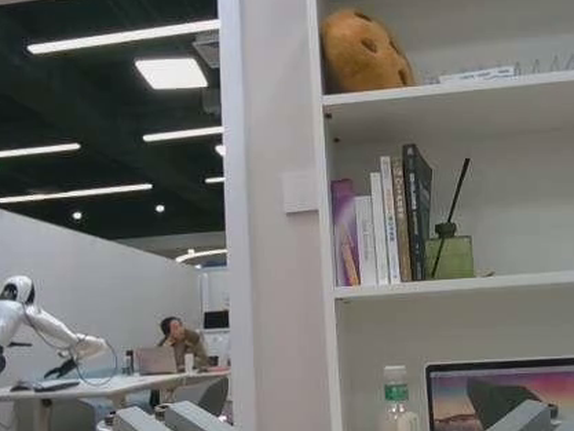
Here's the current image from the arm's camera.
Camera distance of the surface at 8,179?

The surface at 8,179 sits 751 cm from the camera.

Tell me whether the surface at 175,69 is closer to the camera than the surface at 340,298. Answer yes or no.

no

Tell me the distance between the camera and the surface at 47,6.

In this image, the depth of the surface at 47,6 is roughly 493 cm.

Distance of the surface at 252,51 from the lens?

The camera's distance to the surface at 252,51 comes out to 131 cm.

